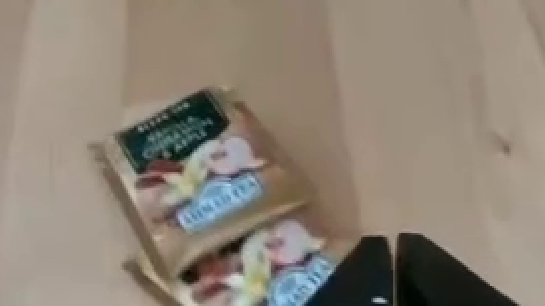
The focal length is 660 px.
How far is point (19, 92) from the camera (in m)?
0.294
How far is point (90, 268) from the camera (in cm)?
24.7
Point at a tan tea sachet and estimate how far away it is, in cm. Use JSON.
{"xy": [203, 179], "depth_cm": 25.9}
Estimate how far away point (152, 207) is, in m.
0.255
